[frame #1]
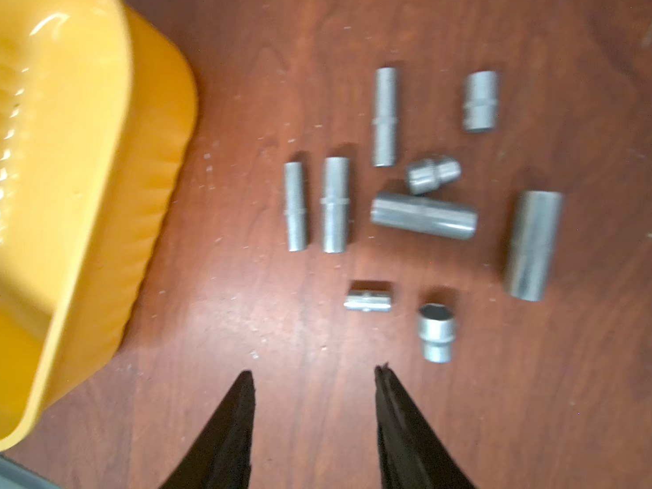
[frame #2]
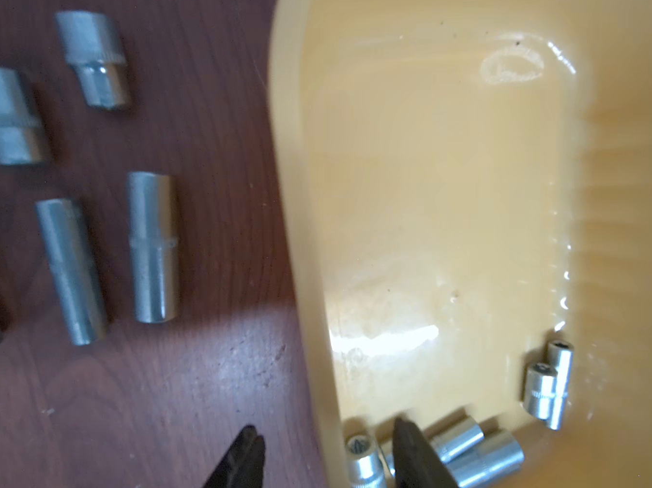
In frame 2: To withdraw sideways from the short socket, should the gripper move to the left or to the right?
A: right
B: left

A

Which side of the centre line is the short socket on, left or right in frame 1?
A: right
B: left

A

